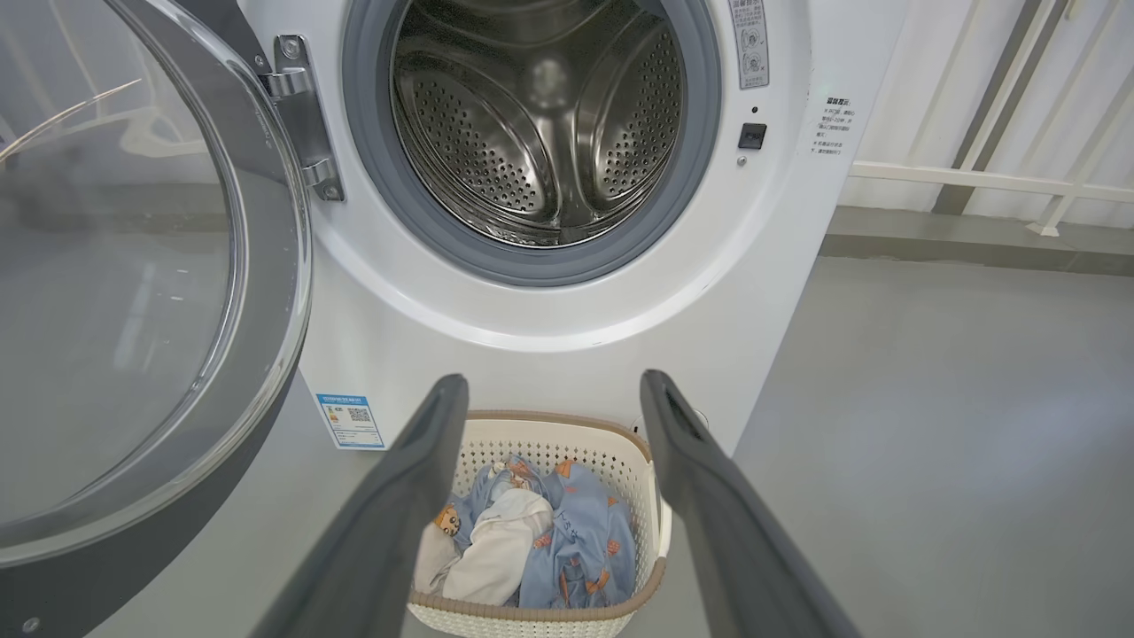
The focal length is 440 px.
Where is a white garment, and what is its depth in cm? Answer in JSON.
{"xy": [485, 574], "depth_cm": 43.6}
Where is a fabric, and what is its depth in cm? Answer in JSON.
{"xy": [580, 556], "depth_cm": 42.7}
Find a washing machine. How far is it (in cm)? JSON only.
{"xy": [485, 149], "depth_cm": 69.5}
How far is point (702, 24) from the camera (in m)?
0.332
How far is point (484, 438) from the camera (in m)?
0.542
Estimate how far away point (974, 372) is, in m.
0.835
